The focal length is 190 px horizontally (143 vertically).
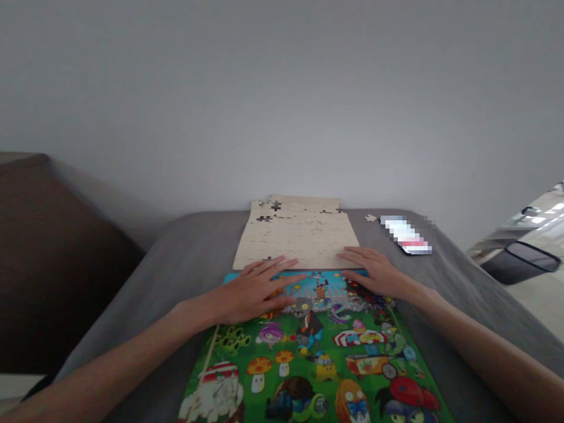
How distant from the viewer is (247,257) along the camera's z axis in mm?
396

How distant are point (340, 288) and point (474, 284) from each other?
0.898 ft

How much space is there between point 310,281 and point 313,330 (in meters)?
0.09

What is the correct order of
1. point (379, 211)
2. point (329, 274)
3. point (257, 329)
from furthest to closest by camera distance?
1. point (379, 211)
2. point (329, 274)
3. point (257, 329)

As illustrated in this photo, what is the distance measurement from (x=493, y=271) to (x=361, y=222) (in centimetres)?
115.6

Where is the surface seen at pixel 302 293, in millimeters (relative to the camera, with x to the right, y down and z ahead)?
(37, 191, 326)

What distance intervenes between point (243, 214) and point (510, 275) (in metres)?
1.43

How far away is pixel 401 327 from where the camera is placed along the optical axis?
0.869 ft

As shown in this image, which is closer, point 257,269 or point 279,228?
point 257,269

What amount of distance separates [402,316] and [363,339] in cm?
8.4

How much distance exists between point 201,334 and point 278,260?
0.17 meters

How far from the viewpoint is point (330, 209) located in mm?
522

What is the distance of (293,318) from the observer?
28.9cm

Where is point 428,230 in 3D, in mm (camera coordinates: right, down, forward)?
(391, 67, 449)

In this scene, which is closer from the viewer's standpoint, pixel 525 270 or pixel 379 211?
pixel 379 211

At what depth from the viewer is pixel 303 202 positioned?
525 mm

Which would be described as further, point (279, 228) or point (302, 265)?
point (279, 228)

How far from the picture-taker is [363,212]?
538 millimetres

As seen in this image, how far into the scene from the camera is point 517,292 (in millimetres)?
806

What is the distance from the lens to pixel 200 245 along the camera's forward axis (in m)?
0.42

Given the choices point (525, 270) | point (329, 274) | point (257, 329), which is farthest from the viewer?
point (525, 270)

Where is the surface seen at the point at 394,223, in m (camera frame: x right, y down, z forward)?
(0.305, 0.044, 0.471)

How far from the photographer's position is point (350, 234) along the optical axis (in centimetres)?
45.1
